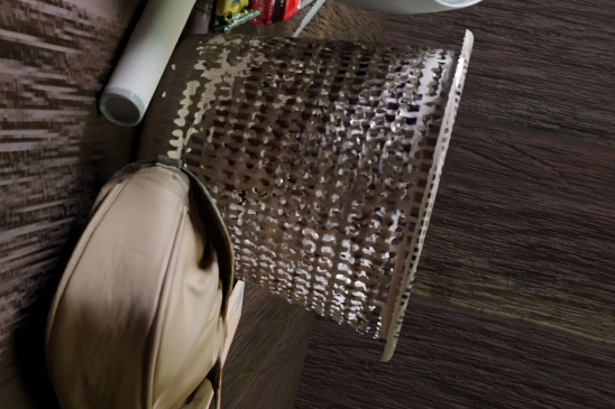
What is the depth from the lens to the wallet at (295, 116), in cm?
104.0
